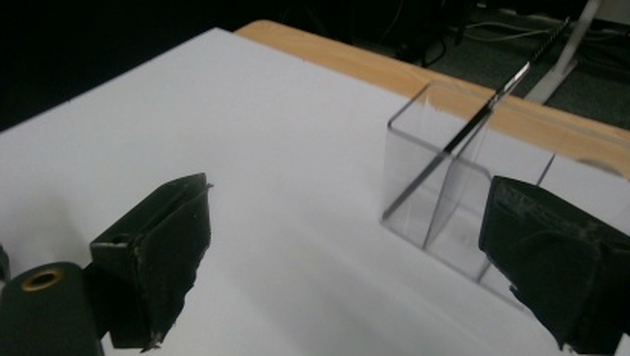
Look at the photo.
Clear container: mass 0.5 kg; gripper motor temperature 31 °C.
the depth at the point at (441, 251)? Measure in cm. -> 23.9
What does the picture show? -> A gripper's two dark fingers are over a white surface, with a clear divided container holding a thin dark rod on the right.
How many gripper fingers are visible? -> Two
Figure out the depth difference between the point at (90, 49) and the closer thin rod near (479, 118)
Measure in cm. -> 75.3
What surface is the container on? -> A white tabletop or board
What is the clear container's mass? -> The clear container's mass is 0.5 kg.
